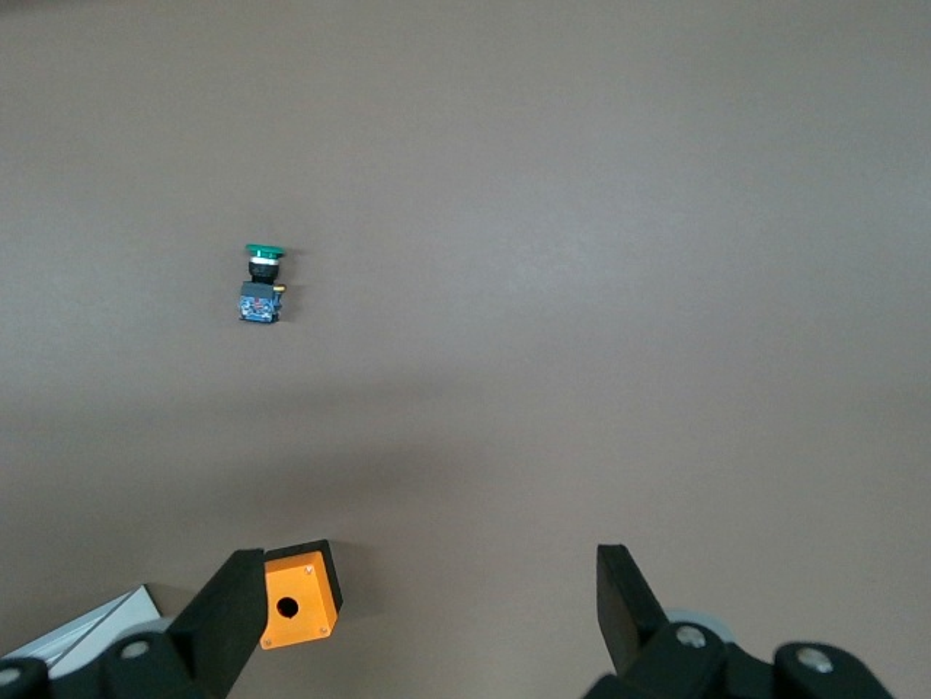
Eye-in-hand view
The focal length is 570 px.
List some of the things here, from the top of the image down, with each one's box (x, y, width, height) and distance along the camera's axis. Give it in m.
small blue toy figure: [239, 243, 48, 80]; 0.570 m
orange block: [260, 540, 82, 109]; 0.563 m

